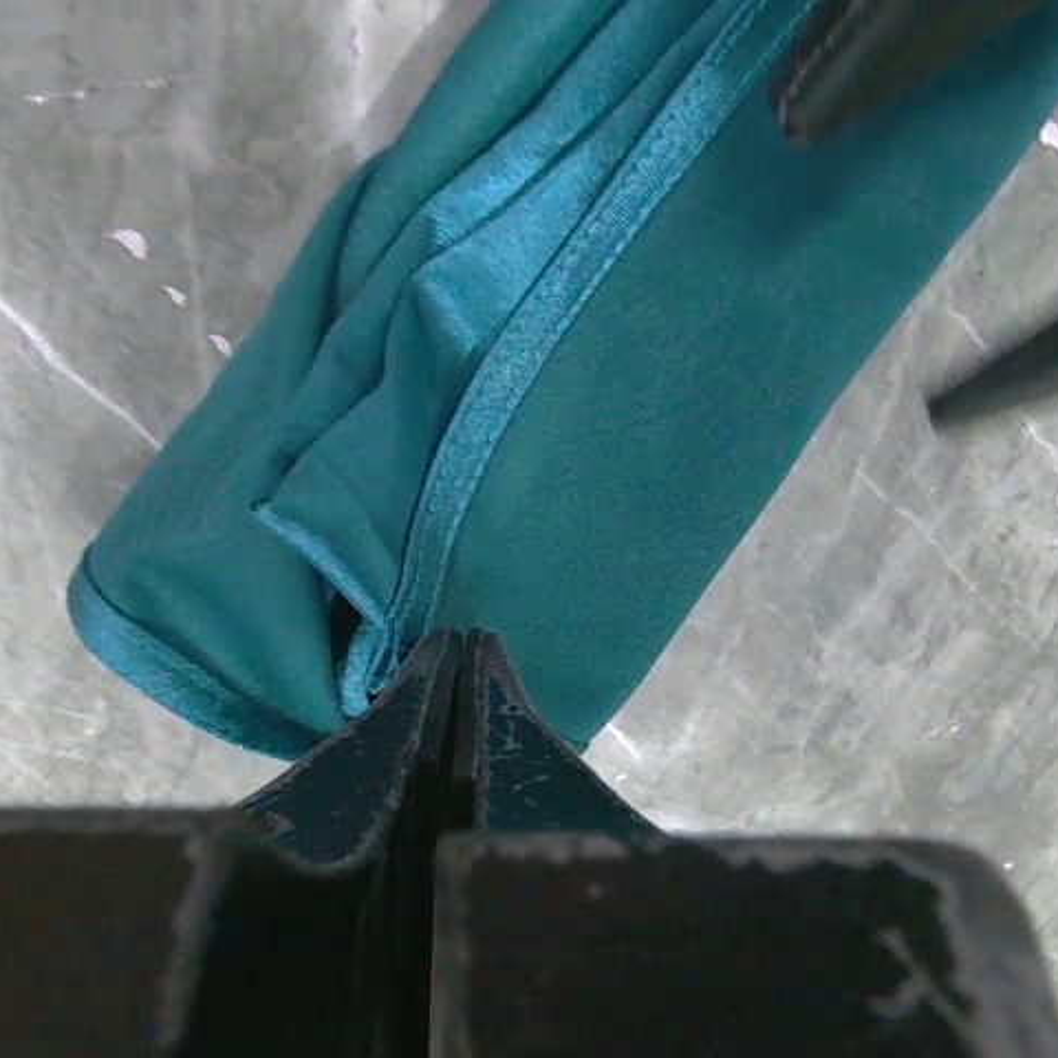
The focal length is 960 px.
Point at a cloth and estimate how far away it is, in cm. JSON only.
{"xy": [600, 285], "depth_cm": 15.3}
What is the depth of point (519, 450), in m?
0.16
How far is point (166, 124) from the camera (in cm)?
14.7
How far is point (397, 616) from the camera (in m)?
0.15
